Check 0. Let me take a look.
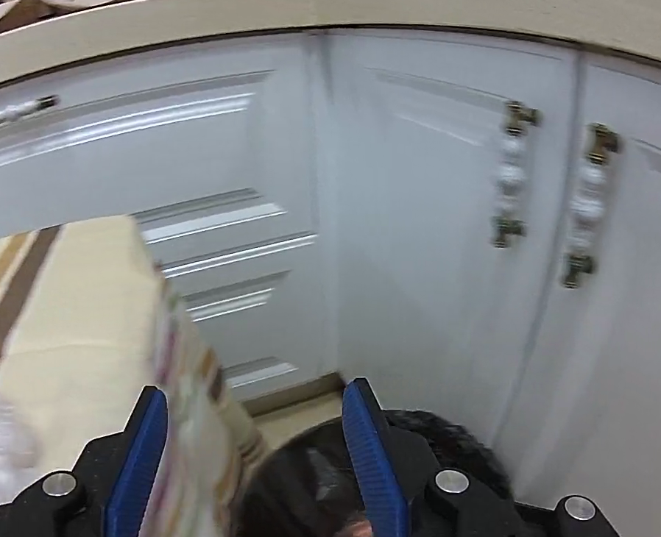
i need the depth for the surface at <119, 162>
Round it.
~53 cm
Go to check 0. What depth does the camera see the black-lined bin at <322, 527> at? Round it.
~42 cm
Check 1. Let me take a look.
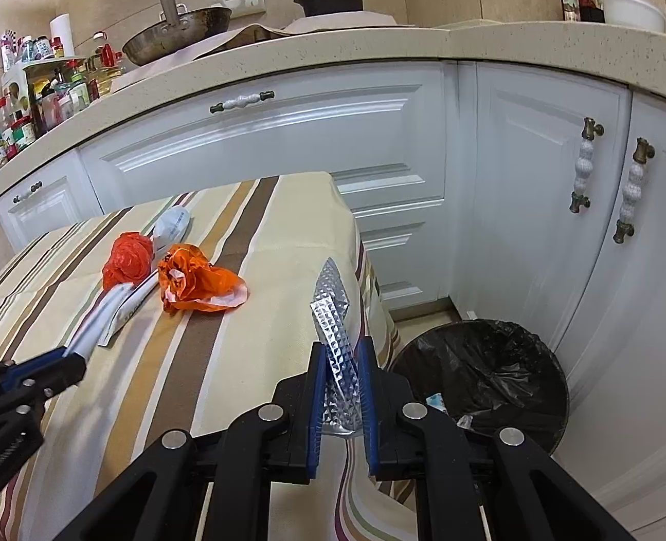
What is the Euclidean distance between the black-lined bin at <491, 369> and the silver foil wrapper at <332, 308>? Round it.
~44 cm
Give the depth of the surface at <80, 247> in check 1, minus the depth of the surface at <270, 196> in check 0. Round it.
-26 cm
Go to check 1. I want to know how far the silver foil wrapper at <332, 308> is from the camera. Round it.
~13 cm
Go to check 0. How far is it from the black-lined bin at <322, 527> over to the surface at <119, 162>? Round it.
~50 cm
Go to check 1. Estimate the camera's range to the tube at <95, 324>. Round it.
~20 cm
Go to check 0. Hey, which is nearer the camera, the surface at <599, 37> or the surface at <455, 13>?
the surface at <599, 37>
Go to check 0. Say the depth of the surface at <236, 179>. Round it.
~62 cm
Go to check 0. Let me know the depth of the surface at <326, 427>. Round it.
~47 cm
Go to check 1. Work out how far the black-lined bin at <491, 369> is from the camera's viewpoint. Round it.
~46 cm
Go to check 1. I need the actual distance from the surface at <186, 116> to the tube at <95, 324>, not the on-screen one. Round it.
~45 cm
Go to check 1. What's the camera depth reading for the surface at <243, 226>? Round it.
~33 cm
